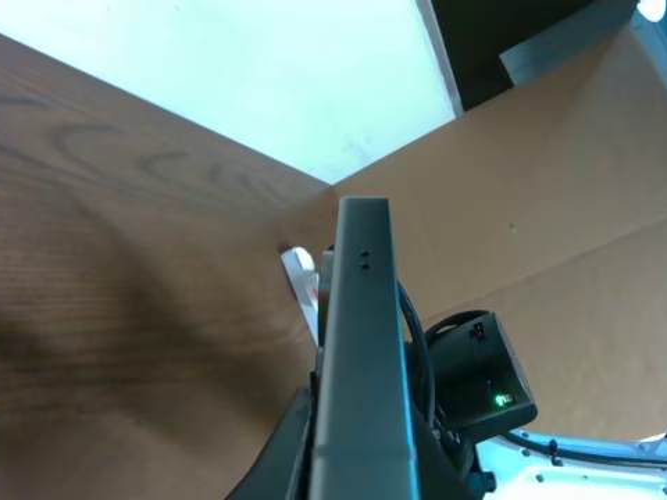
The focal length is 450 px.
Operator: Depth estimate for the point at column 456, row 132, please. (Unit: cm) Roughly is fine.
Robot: 108 centimetres
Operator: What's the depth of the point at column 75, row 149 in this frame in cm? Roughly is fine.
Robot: 45 centimetres
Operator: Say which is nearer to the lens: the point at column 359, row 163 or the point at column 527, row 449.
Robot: the point at column 527, row 449
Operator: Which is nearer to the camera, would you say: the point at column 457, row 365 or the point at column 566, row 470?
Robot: the point at column 457, row 365
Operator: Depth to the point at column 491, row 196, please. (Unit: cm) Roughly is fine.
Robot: 103 centimetres
